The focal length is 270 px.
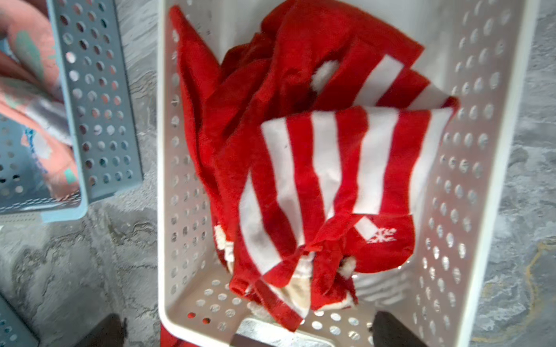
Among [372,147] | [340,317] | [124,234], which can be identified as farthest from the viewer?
[124,234]

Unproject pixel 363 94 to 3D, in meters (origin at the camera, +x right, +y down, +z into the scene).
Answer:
(0.049, -0.044, 0.164)

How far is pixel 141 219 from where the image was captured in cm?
30.6

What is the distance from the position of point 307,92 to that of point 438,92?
2.86 inches

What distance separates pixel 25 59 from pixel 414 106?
0.339m

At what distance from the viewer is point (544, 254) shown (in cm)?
22.2

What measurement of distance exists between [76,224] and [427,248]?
0.405 meters

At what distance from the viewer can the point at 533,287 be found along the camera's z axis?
22.7 centimetres

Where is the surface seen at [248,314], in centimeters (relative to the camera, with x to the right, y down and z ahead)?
(-2.7, 11.7, 23.1)

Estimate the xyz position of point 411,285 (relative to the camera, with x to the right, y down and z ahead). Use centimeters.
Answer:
(11.3, 9.0, 24.0)

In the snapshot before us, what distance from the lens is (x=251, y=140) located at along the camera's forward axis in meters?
0.161

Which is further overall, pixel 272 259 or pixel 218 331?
pixel 218 331

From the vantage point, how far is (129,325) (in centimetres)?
33.2

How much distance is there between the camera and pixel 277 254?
15.2 cm

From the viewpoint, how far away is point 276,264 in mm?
152

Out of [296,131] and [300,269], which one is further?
[300,269]

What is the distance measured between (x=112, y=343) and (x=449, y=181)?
208 mm

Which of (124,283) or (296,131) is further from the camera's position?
(124,283)

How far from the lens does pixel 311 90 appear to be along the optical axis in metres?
0.169

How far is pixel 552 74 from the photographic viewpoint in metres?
0.207

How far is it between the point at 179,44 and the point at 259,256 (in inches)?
5.33

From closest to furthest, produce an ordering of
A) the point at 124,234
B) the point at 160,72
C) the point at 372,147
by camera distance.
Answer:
the point at 372,147 < the point at 160,72 < the point at 124,234

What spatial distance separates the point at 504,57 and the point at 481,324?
20.2cm
